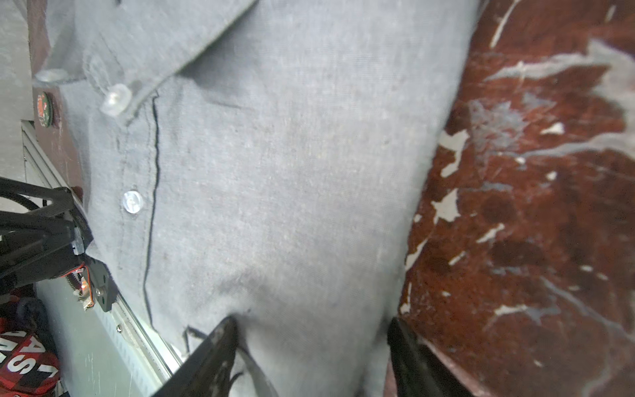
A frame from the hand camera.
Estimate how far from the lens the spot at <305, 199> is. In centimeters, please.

8.6 centimeters

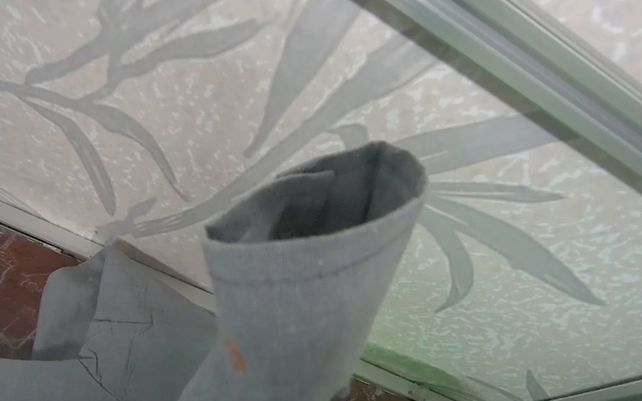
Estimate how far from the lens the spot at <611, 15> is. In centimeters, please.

24.8 centimeters

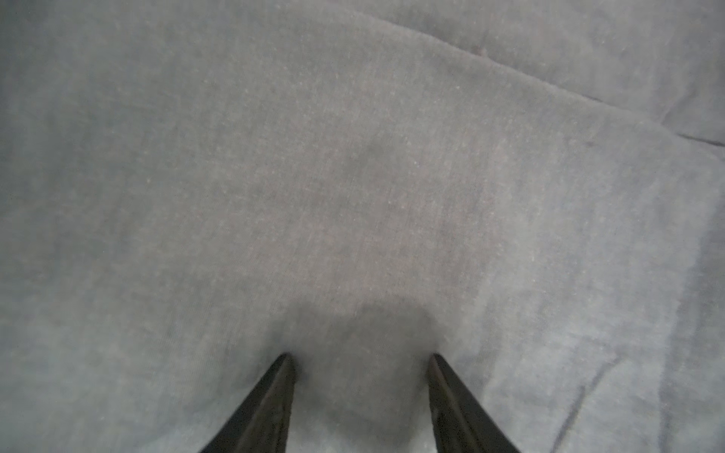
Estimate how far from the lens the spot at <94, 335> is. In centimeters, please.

8.9 centimeters

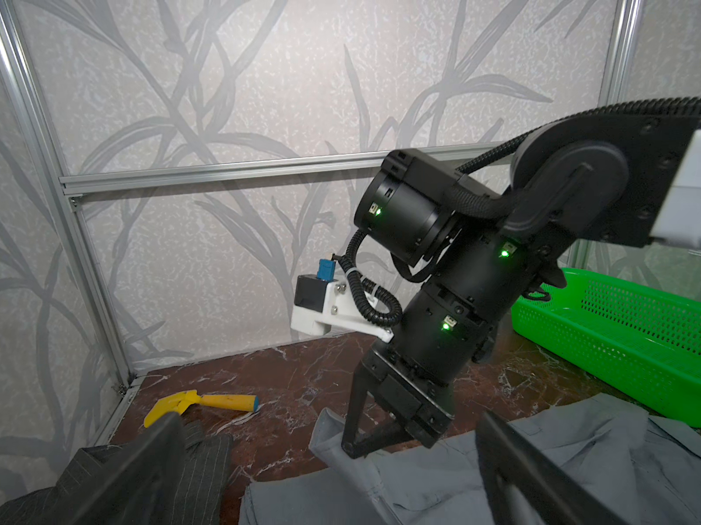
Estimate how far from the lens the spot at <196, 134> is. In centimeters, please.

56.0 centimeters

